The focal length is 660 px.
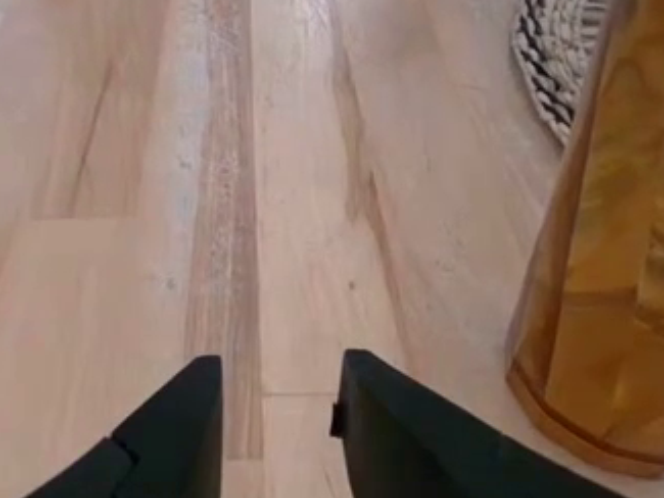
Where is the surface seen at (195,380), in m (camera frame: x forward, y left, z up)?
(0.090, 0.019, -0.018)

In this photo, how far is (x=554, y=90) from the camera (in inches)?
12.29

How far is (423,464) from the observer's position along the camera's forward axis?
7.4 centimetres

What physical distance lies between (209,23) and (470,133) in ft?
0.501

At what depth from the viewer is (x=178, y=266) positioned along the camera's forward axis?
23.2 cm

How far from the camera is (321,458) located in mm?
188

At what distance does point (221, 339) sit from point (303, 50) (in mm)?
181

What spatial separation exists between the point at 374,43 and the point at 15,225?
0.201 metres

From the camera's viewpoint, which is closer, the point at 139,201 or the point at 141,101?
the point at 139,201

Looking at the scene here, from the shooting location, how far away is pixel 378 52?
1.110 ft

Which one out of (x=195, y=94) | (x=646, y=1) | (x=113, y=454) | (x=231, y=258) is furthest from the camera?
(x=195, y=94)

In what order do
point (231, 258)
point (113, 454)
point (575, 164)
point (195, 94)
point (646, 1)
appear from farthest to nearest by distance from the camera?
point (195, 94) > point (231, 258) > point (575, 164) > point (646, 1) > point (113, 454)

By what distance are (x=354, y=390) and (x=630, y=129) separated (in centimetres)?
8.2

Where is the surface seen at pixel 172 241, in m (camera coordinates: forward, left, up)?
(0.239, 0.060, 0.003)

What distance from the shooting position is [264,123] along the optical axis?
0.962 feet

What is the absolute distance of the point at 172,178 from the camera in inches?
10.38

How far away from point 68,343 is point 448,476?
0.549ft

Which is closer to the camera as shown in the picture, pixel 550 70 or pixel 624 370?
pixel 624 370

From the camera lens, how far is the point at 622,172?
147 millimetres

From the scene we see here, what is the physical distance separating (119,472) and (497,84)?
0.971 ft

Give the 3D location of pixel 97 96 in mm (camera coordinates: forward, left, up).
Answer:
(299, 111, 72)

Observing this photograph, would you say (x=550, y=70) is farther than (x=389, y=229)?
Yes

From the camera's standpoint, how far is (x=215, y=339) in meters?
0.211
